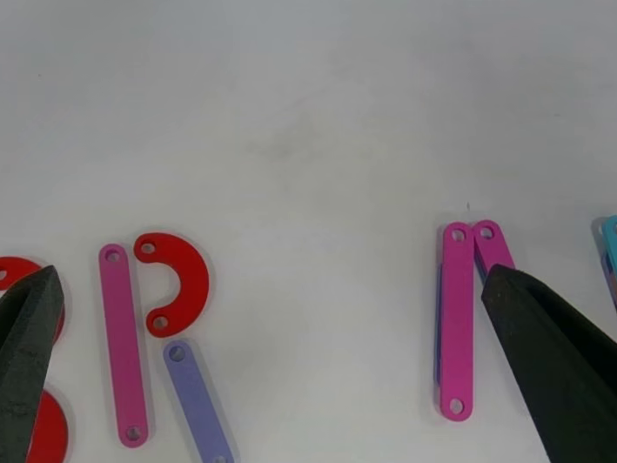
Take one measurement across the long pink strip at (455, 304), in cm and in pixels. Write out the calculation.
True span ≈ 13.1 cm
Opposite edges: (455, 420), (456, 223)
Span in pixels = √((456 − 455)² + (420 − 223)²) = 197 px
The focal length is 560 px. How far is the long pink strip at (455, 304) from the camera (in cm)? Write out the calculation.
Distance = focal length × true span / span in pixels = 560 × 13.1 / 197 = 37.2 cm
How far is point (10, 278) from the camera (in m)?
0.357
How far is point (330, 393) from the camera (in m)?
0.352
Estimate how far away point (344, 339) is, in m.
0.362
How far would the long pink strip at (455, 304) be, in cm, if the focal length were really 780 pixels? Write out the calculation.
Distance = focal length × true span / span in pixels = 780 × 13.1 / 197 = 51.9 cm
